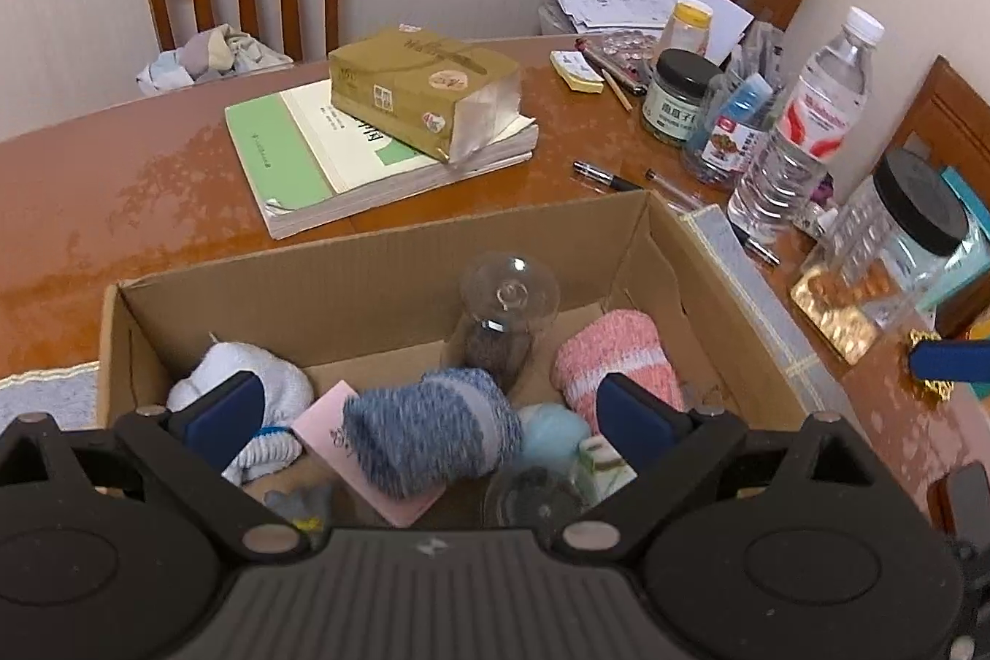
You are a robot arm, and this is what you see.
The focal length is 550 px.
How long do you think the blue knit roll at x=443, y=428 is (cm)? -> 7.6 centimeters
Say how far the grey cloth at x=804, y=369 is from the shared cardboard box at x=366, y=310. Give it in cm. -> 32.2 centimeters
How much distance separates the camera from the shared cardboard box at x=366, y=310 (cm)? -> 28.9 centimeters
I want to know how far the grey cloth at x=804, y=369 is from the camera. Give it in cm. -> 33.1 centimeters
